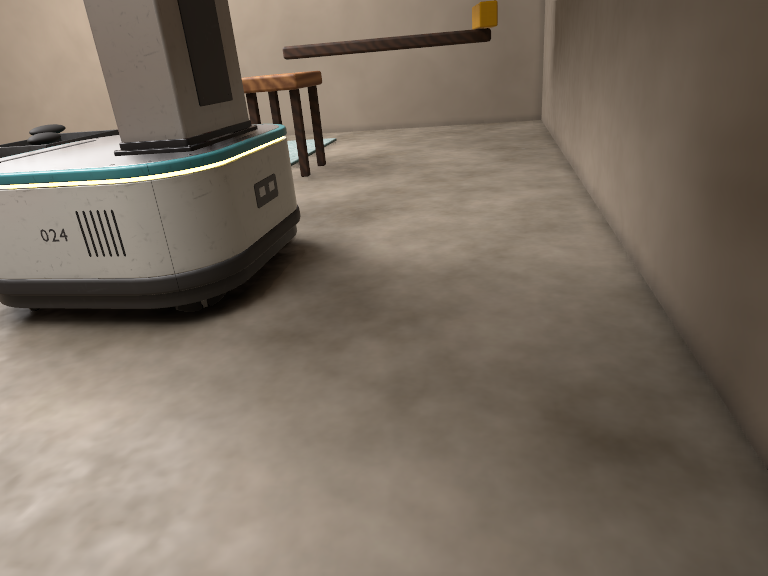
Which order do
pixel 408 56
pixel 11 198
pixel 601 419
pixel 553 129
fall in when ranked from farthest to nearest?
pixel 408 56
pixel 553 129
pixel 11 198
pixel 601 419

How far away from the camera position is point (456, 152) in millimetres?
2165

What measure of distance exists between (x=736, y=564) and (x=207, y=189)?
764mm

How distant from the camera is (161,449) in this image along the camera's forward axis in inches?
22.88

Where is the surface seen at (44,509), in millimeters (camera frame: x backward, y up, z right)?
(-512, -212, -324)

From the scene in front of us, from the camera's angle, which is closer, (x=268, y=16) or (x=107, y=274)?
(x=107, y=274)

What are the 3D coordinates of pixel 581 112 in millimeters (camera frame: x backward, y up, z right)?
(-1538, 504, 567)

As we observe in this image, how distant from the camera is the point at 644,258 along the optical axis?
2.904 ft

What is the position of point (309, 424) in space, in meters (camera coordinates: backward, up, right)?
(-0.600, -0.153, -0.083)

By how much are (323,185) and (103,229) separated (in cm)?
104.2

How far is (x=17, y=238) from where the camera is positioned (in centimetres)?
83.4

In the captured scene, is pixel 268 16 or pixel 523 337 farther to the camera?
pixel 268 16

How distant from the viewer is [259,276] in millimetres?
1045

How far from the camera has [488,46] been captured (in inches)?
110.23

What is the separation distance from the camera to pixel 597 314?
2.577 ft

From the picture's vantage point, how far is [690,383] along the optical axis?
2.010ft

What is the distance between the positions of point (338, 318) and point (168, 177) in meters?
0.33

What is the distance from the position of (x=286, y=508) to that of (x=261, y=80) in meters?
1.62

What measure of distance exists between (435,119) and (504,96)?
388 mm

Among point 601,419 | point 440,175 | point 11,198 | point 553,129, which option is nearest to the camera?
point 601,419

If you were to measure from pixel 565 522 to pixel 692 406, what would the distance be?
0.23 meters

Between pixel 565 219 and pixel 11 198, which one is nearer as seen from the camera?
pixel 11 198

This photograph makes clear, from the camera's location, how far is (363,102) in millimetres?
3032
